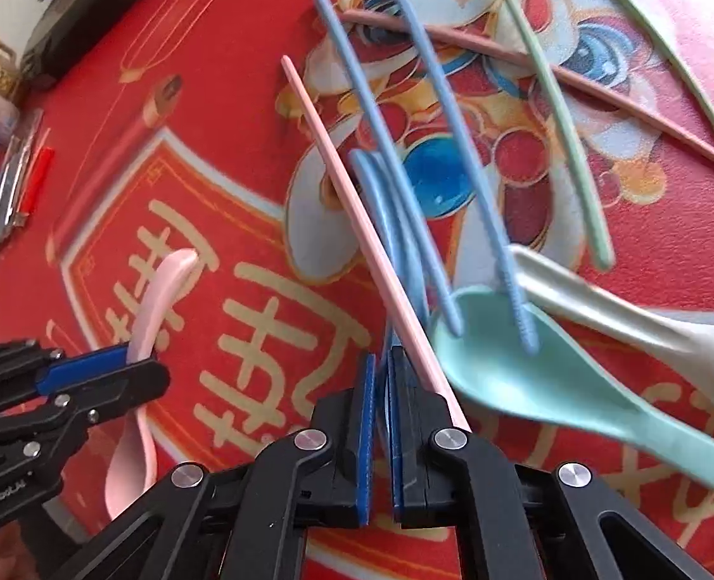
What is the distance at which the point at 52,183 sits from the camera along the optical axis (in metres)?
0.265

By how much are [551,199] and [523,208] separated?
0.041 ft

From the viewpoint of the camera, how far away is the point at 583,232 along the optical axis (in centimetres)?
13.3

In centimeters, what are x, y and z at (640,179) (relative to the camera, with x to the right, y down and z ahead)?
(11.9, -4.5, 12.8)

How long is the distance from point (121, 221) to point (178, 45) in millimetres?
150

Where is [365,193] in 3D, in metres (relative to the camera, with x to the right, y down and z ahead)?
(0.003, -0.039, 0.155)

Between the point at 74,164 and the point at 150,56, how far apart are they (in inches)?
4.37

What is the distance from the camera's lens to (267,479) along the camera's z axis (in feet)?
0.223

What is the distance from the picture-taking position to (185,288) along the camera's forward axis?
0.609ft

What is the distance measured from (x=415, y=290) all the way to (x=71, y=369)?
150mm

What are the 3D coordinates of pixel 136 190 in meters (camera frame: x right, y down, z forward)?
(-0.141, -0.061, 0.215)

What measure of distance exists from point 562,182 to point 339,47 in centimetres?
13.6

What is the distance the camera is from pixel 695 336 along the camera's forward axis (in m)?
0.101

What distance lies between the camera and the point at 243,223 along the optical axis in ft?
0.595

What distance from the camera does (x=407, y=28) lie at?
0.173 m

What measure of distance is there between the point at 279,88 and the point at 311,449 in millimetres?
188

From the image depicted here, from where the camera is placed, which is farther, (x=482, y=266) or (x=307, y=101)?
(x=307, y=101)

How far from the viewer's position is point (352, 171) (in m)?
0.166

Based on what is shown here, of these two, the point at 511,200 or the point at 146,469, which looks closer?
the point at 511,200

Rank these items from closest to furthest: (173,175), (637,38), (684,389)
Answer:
(684,389), (637,38), (173,175)

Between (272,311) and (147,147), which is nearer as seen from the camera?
(272,311)

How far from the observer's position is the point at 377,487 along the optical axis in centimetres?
13.9

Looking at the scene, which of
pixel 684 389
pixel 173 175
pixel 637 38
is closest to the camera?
pixel 684 389
